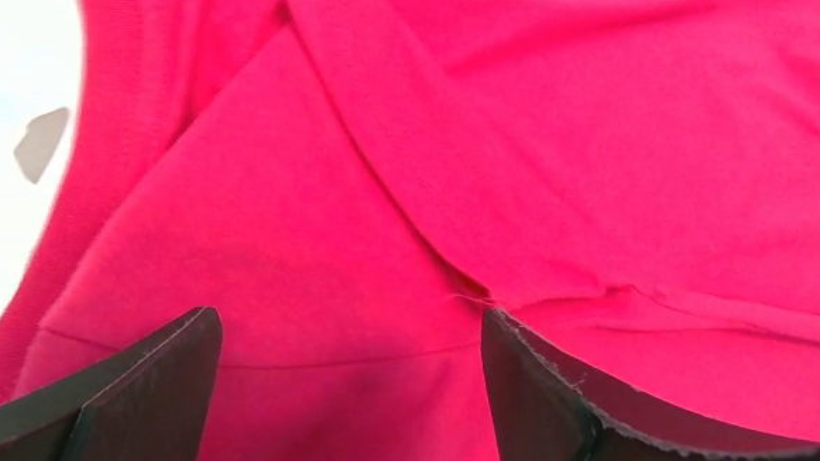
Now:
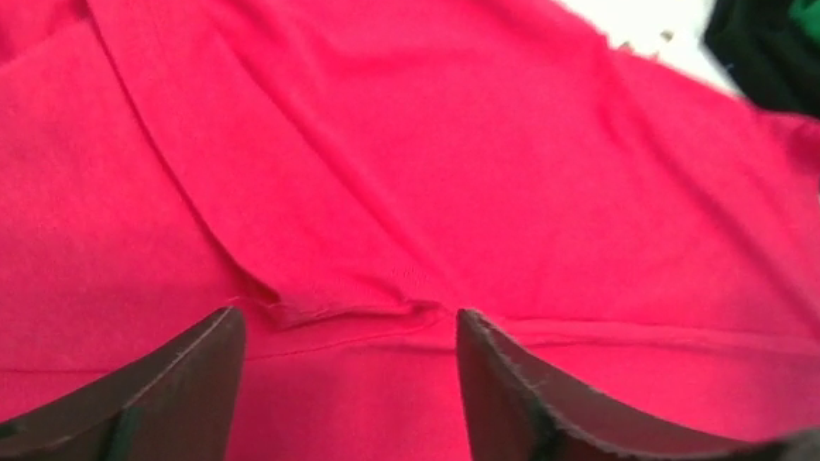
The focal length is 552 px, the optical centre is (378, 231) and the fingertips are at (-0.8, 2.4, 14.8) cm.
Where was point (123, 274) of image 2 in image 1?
[344, 271]
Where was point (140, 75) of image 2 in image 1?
[339, 78]
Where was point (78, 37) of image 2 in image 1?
[283, 47]
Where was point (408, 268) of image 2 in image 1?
[601, 251]
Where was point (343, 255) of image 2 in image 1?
[538, 243]
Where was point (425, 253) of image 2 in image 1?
[621, 237]
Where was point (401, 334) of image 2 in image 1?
[595, 317]
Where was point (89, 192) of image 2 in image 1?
[308, 199]
